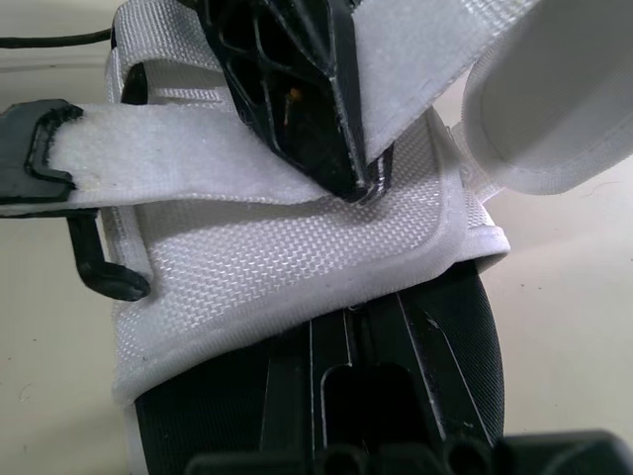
Question: Say how far pixel (354, 116) is from pixel (291, 190). Give it in inches.
Answer: 0.8 in

Question: What depth does the camera see pixel (312, 394) at in inches?
Answer: 2.4 in

Question: Quick one: depth of pixel (397, 363) in inches?
Answer: 2.4 in

Question: What is the distance between pixel (427, 362) and pixel (439, 259), measured point to point in inches?
Answer: 0.9 in

